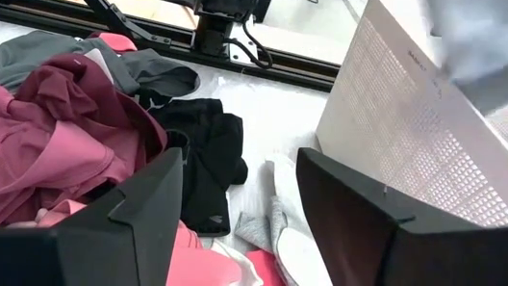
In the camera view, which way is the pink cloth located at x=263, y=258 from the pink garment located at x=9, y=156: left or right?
Right.
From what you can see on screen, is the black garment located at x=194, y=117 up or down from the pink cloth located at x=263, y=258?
Up.
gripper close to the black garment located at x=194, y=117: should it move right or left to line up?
Left.
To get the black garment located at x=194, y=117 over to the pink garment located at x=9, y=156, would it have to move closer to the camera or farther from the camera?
Closer.
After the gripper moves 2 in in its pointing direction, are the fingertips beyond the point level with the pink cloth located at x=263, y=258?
No.
